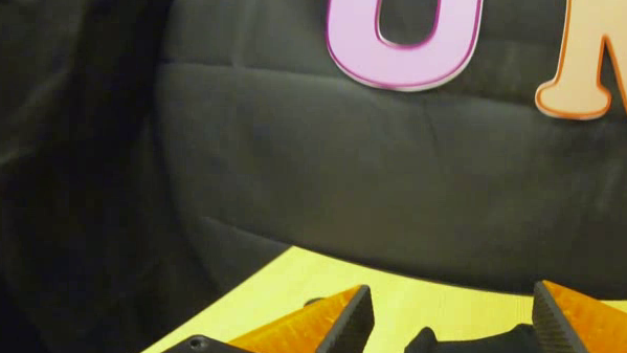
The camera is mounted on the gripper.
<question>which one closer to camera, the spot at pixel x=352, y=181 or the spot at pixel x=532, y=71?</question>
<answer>The spot at pixel x=532, y=71.</answer>
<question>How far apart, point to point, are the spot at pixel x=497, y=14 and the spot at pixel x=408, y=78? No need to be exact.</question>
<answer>17 cm.</answer>
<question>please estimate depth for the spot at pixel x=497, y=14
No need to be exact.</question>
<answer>34 cm.</answer>
